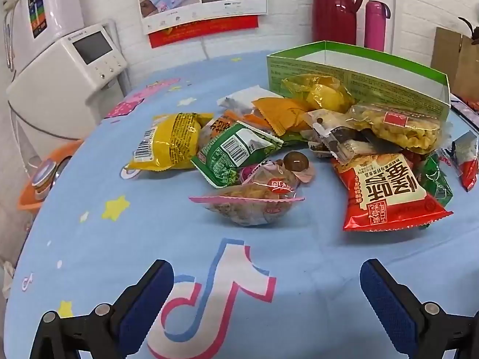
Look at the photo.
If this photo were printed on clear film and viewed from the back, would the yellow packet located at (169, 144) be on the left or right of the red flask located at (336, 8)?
right
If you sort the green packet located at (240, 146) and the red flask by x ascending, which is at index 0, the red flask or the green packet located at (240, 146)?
the green packet
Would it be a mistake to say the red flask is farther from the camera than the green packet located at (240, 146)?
no
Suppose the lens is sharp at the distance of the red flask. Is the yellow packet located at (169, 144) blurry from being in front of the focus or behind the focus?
in front of the focus
